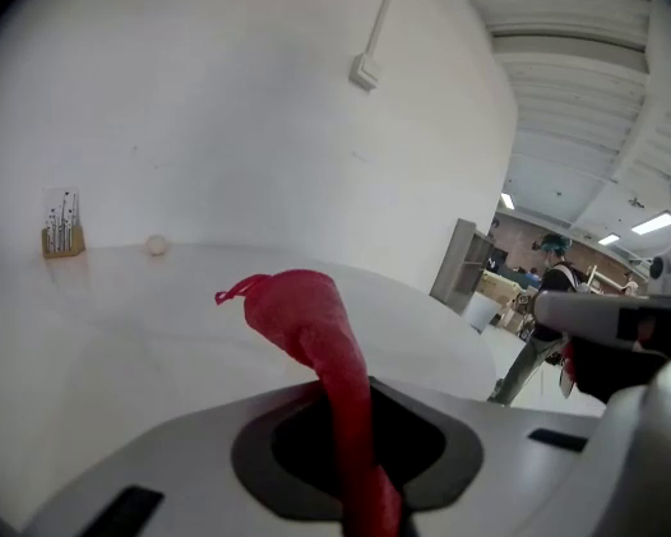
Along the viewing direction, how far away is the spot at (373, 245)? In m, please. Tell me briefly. 0.754 metres from the camera.
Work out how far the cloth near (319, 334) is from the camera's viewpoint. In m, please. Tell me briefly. 0.090 metres.
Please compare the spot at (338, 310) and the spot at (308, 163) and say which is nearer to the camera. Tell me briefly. Looks like the spot at (338, 310).
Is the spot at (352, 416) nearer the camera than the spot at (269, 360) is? yes
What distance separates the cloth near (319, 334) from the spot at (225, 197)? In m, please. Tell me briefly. 0.462 metres
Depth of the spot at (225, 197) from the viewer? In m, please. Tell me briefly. I'd say 0.418 metres.
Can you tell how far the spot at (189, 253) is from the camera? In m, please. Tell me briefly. Approximately 0.367 metres.
